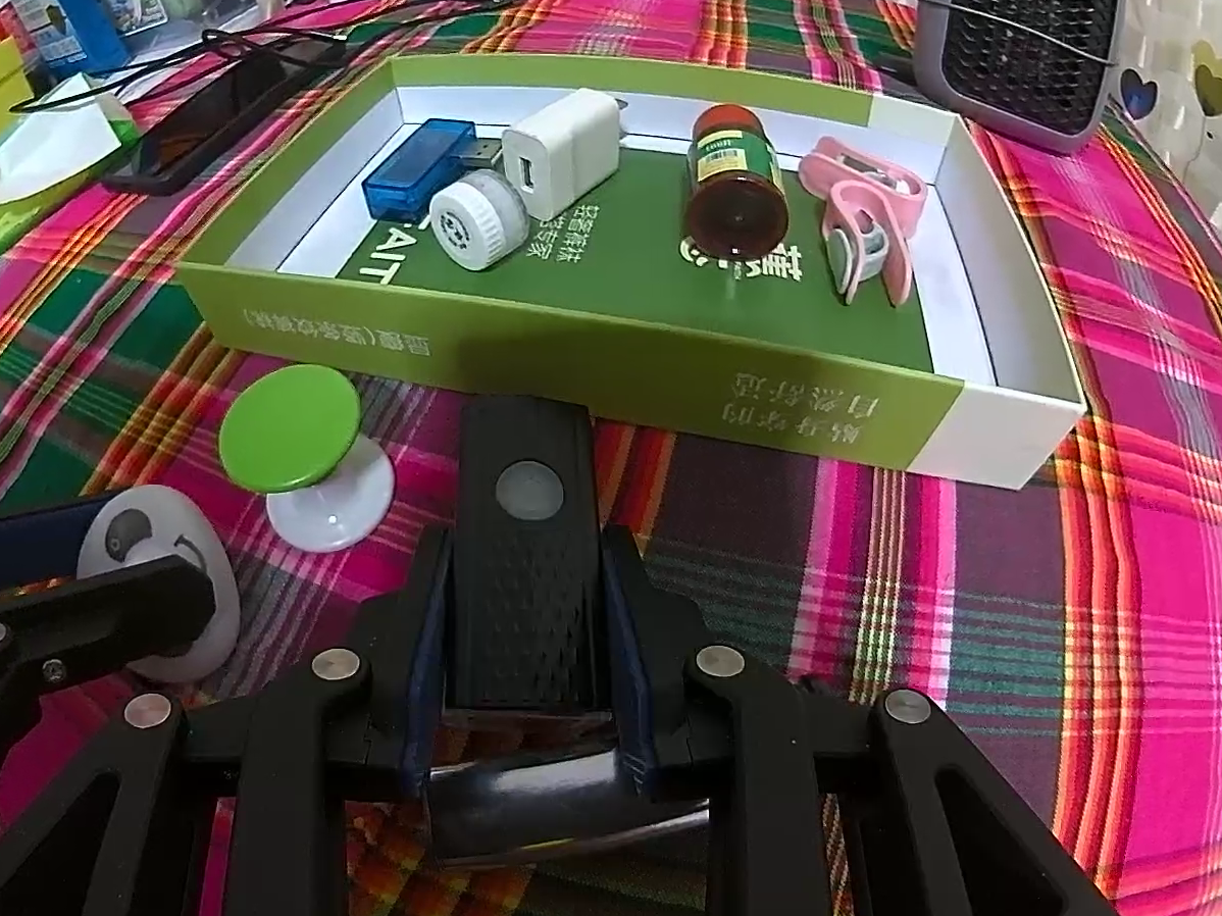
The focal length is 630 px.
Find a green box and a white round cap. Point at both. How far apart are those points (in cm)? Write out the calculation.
Green box: pixel (624, 365), depth ≈ 13.5 cm
White round cap: pixel (477, 221), depth ≈ 17.3 cm
Offset across the image ≈ 5.4 cm
Depth offset = 17.3 − 13.5 = 3.8 cm
Straight-line distance = √(offset across the image² + depth offset²) = √(5.4² + 3.8²) = 6.6 cm
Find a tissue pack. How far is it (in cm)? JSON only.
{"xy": [24, 169], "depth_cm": 26.4}
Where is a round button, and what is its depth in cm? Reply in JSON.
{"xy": [530, 491], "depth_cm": 11.4}
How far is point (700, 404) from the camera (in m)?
0.14
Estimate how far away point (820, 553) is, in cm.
12.6
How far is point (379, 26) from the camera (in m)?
0.39
